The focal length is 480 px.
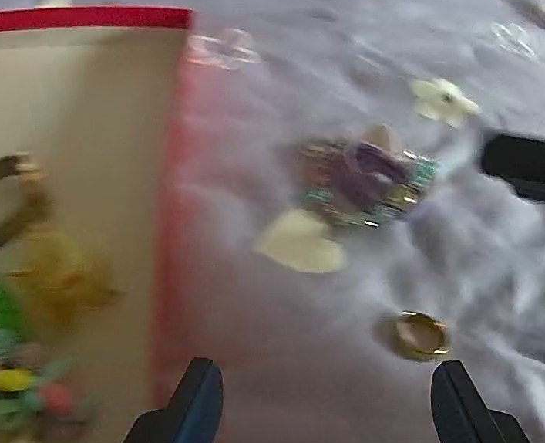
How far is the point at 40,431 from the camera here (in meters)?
0.144

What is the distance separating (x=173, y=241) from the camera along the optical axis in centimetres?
20.1

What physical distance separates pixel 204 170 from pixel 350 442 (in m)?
0.140

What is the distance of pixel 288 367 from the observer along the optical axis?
0.167 metres

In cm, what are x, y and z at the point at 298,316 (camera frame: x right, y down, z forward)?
(1.0, 3.7, 18.1)

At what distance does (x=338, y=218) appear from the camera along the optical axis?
0.711 ft

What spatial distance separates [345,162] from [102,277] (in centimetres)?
12.5

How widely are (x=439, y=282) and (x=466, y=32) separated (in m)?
0.241

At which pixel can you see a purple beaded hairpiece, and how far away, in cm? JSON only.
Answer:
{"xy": [364, 178], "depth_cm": 22.3}

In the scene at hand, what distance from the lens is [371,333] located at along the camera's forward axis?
0.179 m

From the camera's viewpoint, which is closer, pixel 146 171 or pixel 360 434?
pixel 360 434

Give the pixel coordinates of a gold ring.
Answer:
(421, 337)

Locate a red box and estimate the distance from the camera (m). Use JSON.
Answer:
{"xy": [55, 15], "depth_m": 0.266}

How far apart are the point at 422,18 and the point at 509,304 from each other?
0.794ft

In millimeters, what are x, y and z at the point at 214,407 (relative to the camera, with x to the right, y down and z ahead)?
(-14, 43, 105)

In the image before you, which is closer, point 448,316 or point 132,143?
point 448,316

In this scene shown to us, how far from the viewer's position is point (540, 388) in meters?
0.163

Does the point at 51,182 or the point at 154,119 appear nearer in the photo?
the point at 51,182

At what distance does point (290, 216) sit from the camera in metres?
0.215

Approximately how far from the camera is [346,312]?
0.184 meters
